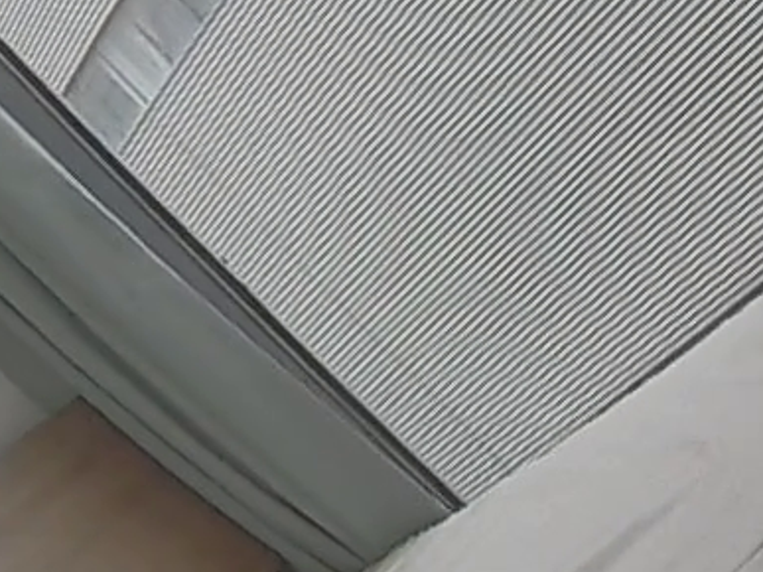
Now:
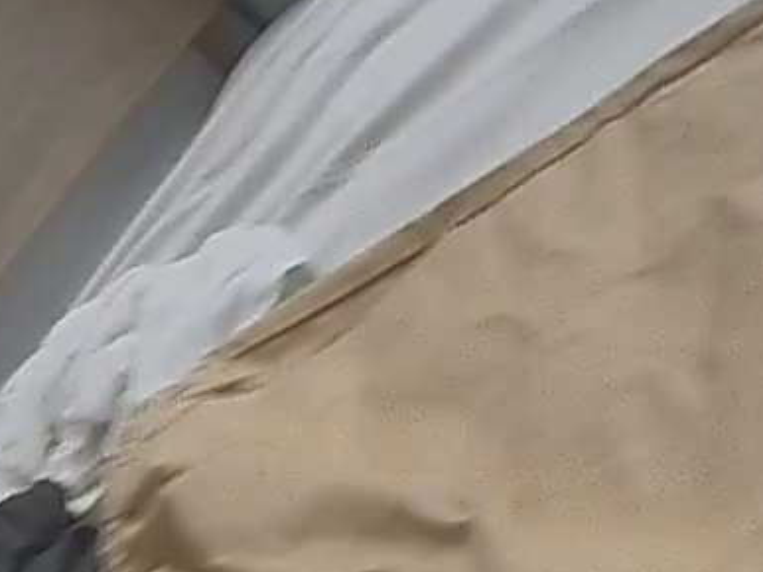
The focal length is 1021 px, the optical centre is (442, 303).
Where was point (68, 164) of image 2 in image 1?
out of view
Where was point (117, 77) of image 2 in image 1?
out of view
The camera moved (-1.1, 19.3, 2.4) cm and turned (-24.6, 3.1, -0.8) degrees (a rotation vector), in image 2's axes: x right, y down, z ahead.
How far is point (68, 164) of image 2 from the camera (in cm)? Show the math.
Match in image 1: out of view, so can't triangulate
Estimated depth ≈ 117.6 cm
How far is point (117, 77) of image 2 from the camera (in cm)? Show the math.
Match in image 1: out of view, so can't triangulate
Estimated depth ≈ 126.0 cm
